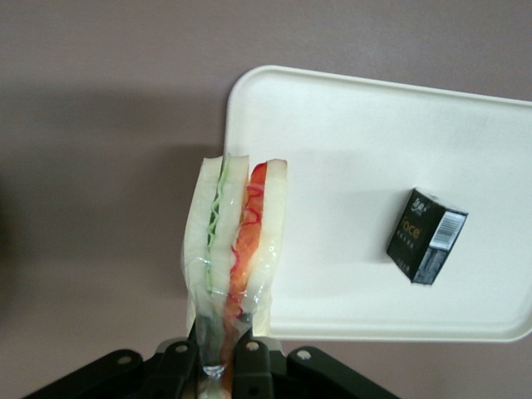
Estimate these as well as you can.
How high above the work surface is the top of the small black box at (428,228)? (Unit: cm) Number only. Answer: 5.3
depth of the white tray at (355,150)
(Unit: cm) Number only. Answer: 29.3
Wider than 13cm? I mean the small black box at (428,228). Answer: No
